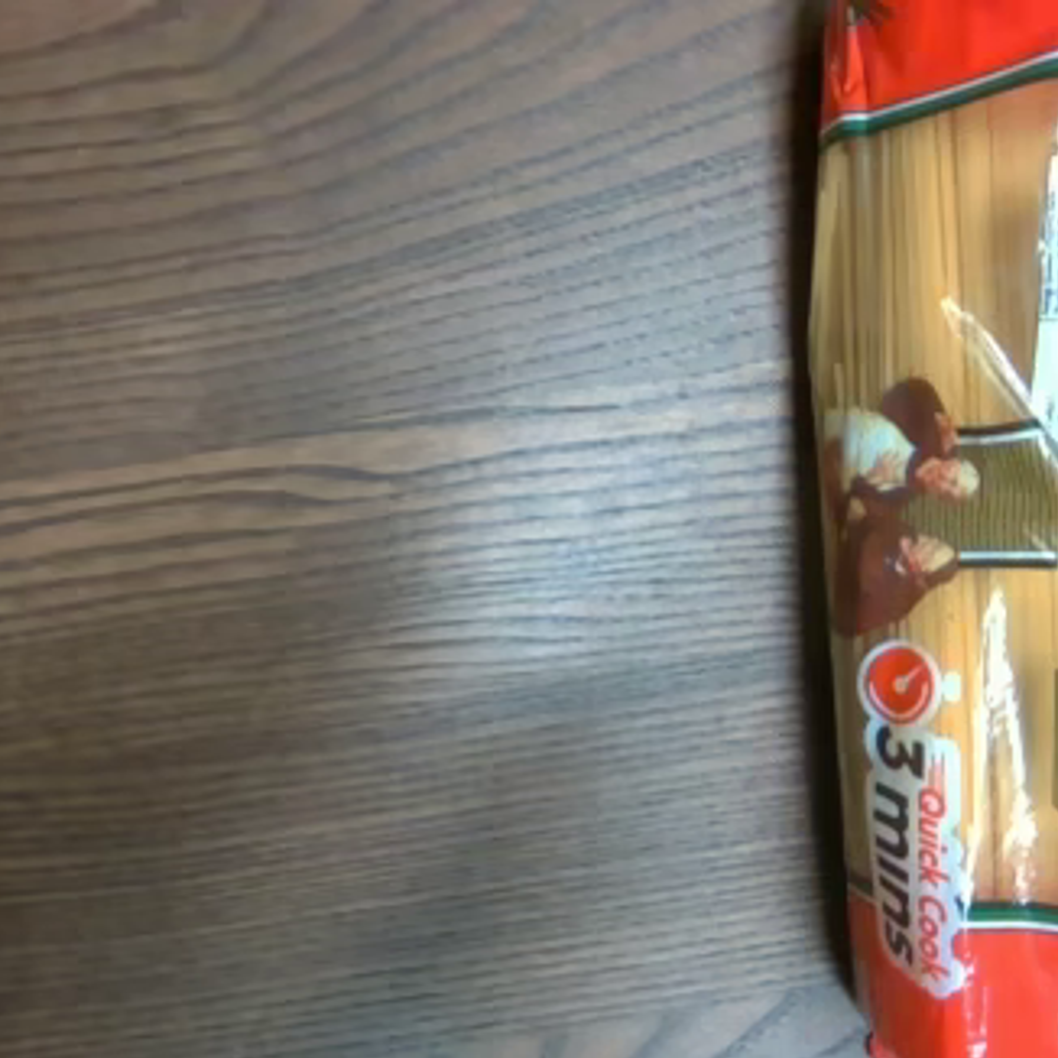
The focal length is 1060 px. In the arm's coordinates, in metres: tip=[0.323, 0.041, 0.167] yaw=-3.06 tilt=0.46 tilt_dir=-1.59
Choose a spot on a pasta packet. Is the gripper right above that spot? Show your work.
Pasta packet: at (988, 517)
Where the gripper would land: (460, 723)
Error right in the picture ≈ 0.111 m
Error up in the picture ≈ 0.050 m
Picture right, in the arm's axes = (cos(yaw), sin(yaw)) = (cos(-3.06), sin(-3.06)) = (-0.997, -0.082)
Picture up, in the arm's axes = (-sin(yaw), cos(yaw)) = (0.082, -0.997)
Move = error right · picture right + error up · picture up = 0.111 · (-0.997, -0.082) + 0.050 · (0.082, -0.997) = (-0.107, -0.059) m
New position = tip + move = (0.323, 0.041) + (-0.107, -0.059) = (0.216, -0.018) m
Length of the move = √((-0.107)² + (-0.059)²) = 0.122 m
Lined up (within 0.02 m)? 0.122 ≥ 0.02, so no
